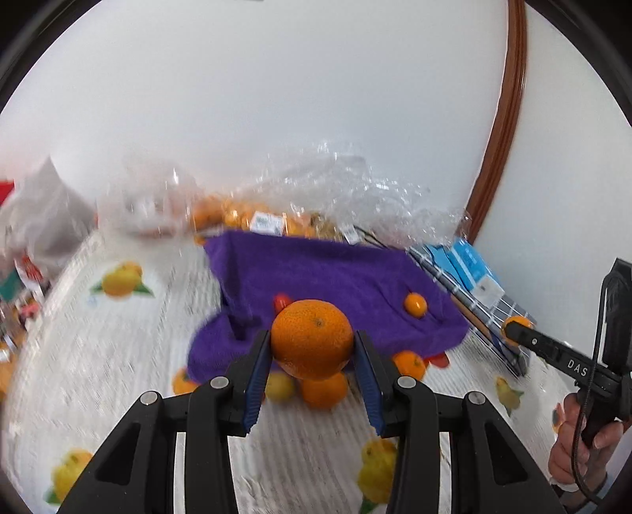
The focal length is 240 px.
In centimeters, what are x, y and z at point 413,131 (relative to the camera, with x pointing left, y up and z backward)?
(-25.1, 35.3, -48.5)

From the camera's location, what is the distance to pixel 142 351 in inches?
6.99

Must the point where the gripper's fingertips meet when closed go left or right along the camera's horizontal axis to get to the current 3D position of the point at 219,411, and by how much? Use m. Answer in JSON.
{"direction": "left", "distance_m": 0.029}

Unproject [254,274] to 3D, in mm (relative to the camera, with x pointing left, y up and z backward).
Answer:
(77, 0, -316)

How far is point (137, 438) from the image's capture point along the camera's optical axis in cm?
4.7

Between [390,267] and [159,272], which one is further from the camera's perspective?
[390,267]

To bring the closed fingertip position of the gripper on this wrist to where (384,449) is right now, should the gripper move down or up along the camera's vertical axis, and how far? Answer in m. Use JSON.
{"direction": "down", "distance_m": 0.119}

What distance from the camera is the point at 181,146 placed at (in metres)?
0.372

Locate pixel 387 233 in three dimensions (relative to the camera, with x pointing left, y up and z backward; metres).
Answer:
(-0.162, 0.087, -0.500)

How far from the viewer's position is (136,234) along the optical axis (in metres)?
0.288

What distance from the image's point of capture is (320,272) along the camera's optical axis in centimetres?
36.5

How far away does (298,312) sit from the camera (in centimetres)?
11.3

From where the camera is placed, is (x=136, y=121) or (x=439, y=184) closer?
(x=136, y=121)

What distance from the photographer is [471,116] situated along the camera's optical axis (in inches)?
18.98

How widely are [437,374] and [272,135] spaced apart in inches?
19.28

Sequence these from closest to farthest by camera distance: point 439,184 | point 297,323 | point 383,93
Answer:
point 297,323
point 383,93
point 439,184

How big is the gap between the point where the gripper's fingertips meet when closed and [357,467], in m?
0.128

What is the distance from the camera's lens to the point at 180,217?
0.254 meters

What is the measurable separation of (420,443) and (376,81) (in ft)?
1.941

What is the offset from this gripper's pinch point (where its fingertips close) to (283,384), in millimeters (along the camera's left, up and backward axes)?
(23, -54, -51)

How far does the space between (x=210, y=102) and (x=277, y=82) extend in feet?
0.437

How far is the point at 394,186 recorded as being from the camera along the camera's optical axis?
1.559 ft

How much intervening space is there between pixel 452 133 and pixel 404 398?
0.714m

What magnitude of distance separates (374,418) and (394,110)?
23.32 inches

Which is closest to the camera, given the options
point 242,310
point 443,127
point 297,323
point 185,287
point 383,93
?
point 297,323

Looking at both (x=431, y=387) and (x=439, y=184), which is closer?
(x=431, y=387)

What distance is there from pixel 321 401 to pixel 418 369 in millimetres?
106
